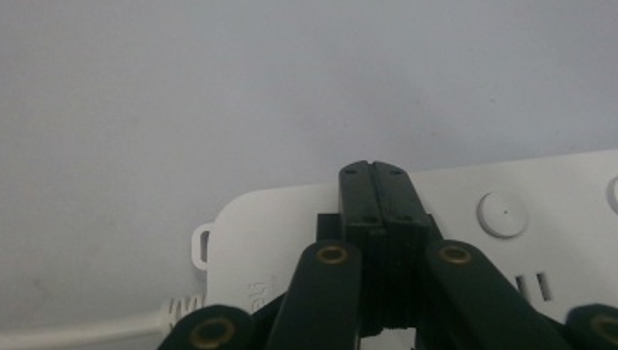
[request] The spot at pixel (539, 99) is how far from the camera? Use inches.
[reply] 6.2 inches
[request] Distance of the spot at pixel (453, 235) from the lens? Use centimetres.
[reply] 10.7 centimetres
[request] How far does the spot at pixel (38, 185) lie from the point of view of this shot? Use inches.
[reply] 5.9 inches
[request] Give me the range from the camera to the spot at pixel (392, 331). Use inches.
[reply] 3.5 inches
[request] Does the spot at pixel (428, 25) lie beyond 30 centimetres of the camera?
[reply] no
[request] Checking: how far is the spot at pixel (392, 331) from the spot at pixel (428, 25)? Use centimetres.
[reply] 14.0 centimetres
